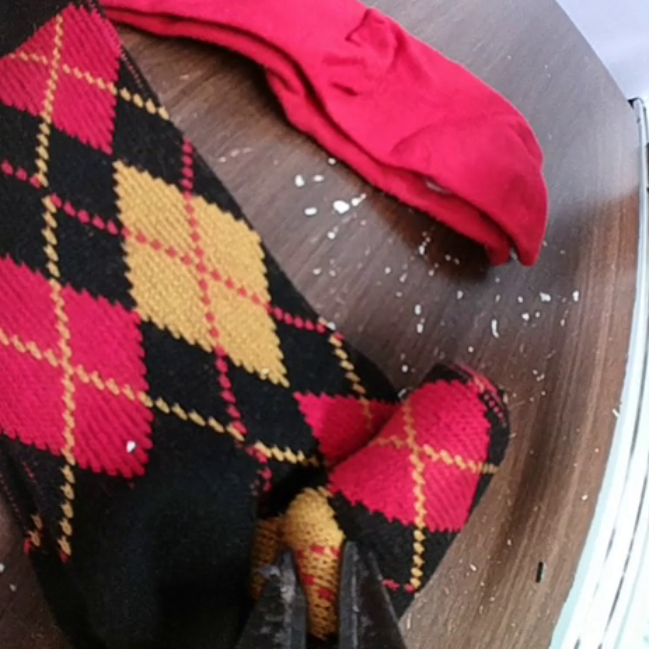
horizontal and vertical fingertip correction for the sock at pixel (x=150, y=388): left: 3 cm and up: 4 cm
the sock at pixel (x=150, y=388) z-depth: 9 cm
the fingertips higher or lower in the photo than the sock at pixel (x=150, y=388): lower
